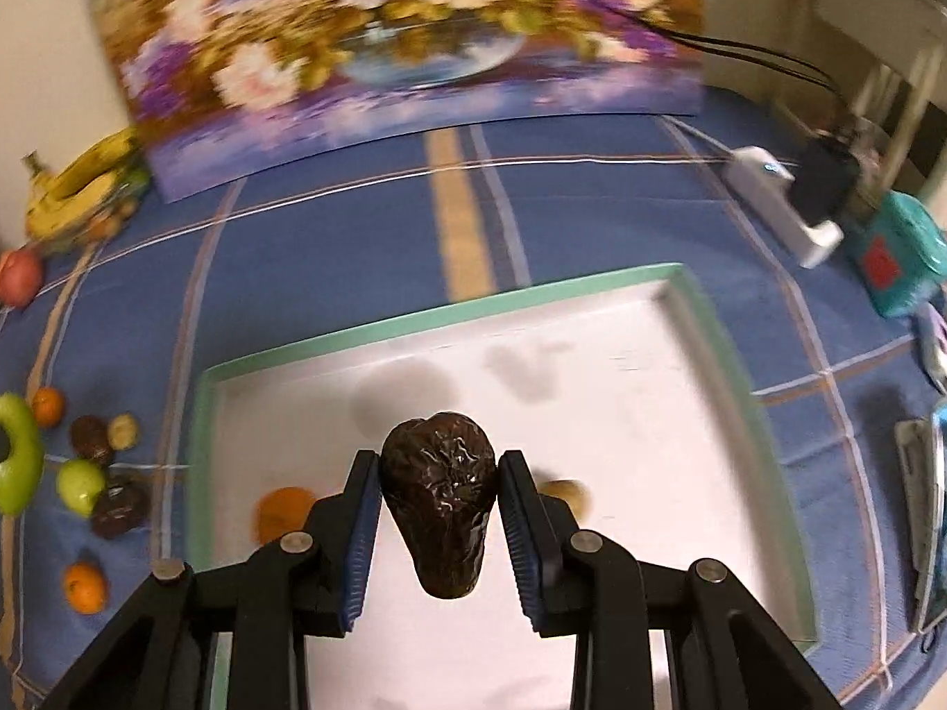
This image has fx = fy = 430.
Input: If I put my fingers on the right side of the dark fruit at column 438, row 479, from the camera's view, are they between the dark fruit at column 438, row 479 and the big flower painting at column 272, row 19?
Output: no
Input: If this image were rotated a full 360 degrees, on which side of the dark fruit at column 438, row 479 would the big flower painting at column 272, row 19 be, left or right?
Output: left
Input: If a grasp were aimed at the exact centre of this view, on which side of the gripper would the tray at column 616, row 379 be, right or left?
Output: right
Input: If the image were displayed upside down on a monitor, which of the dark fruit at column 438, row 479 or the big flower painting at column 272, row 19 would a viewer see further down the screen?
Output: the big flower painting
